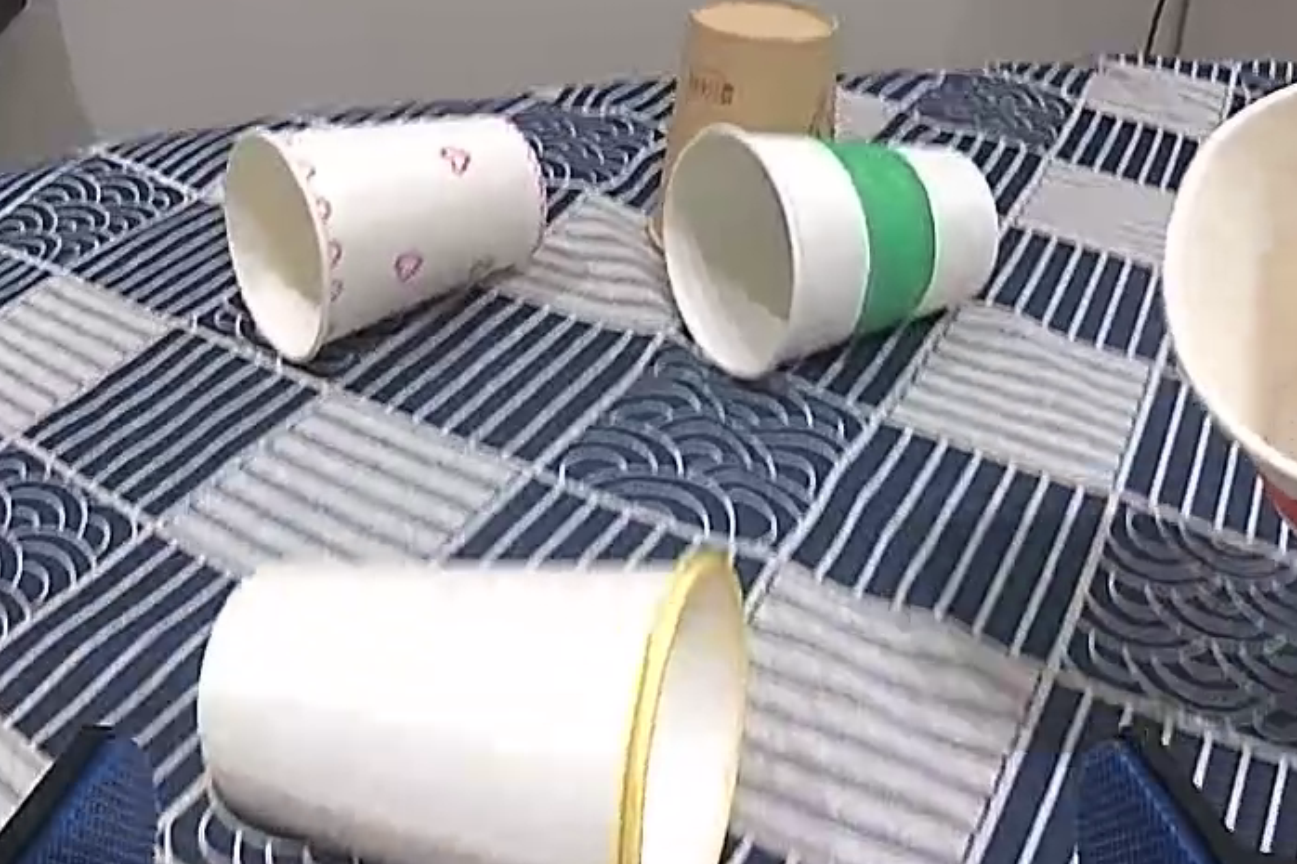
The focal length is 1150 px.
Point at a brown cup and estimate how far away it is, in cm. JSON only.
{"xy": [759, 90], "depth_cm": 36.1}
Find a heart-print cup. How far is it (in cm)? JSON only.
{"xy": [381, 246], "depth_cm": 33.8}
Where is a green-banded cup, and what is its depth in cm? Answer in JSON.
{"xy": [829, 266], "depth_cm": 31.8}
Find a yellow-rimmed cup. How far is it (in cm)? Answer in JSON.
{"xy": [472, 738], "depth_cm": 17.6}
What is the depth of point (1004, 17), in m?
1.141
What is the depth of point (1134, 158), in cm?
48.8
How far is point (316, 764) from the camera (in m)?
0.189
